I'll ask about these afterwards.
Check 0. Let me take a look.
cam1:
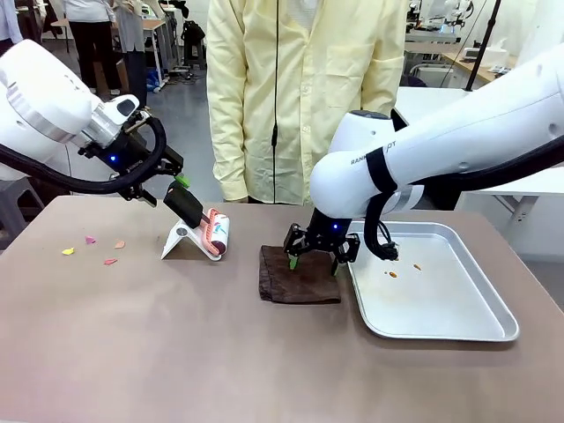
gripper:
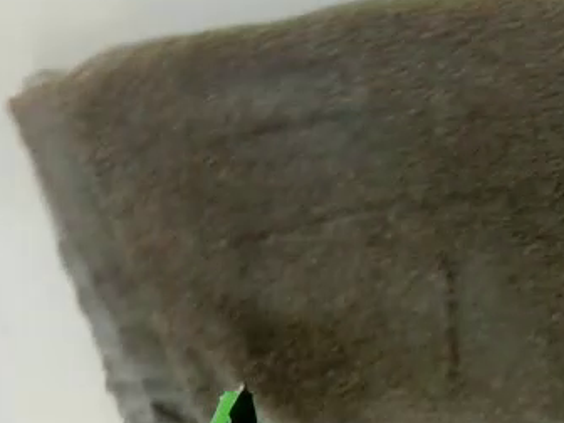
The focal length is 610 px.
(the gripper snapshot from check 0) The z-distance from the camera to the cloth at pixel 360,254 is fifteen centimetres.
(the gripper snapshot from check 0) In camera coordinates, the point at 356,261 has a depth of fifteen centimetres.
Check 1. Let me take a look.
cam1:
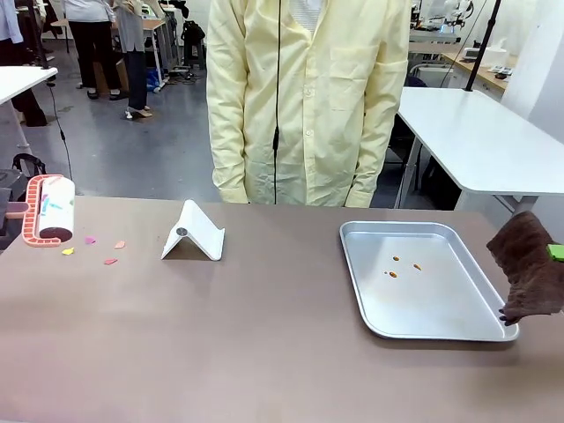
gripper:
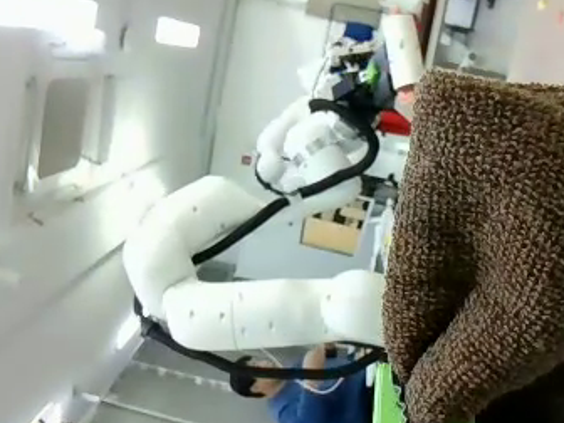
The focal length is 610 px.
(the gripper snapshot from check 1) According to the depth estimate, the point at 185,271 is ninety-nine centimetres from the camera.
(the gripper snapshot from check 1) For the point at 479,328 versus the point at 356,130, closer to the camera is the point at 479,328.
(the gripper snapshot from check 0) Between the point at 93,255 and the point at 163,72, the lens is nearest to the point at 163,72.
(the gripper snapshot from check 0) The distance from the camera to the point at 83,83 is sixteen centimetres.
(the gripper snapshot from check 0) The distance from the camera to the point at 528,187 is thirteen centimetres.
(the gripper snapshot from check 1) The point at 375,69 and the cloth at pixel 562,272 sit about eighty-seven centimetres from each other.
